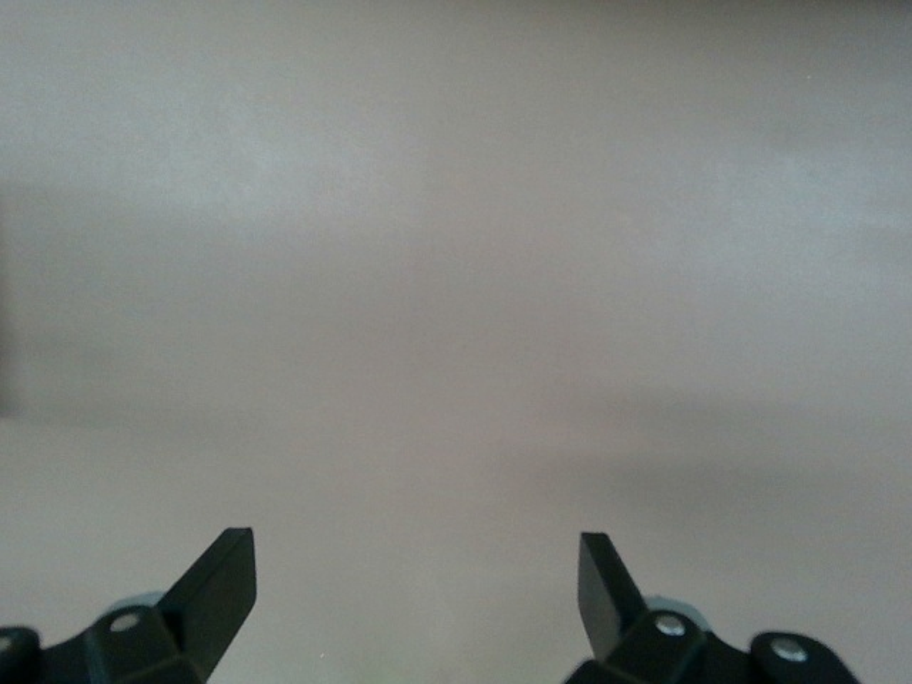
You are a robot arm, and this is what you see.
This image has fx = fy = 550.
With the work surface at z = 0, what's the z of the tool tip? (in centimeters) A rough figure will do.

Approximately 43 cm

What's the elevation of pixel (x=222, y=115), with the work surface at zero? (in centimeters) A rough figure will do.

Approximately 0 cm

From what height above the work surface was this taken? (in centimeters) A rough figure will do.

Approximately 58 cm

